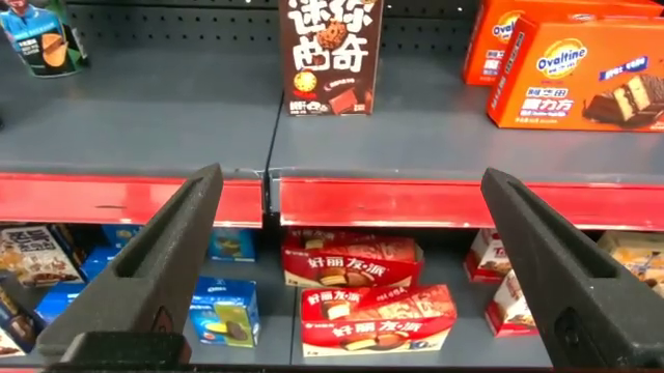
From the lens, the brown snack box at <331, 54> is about 28.7 cm away.
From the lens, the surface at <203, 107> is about 33.3 cm away.
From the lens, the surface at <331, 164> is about 26.2 cm away.
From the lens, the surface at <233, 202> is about 25.8 cm away.
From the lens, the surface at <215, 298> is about 46.0 cm away.
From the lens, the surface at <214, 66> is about 41.6 cm away.
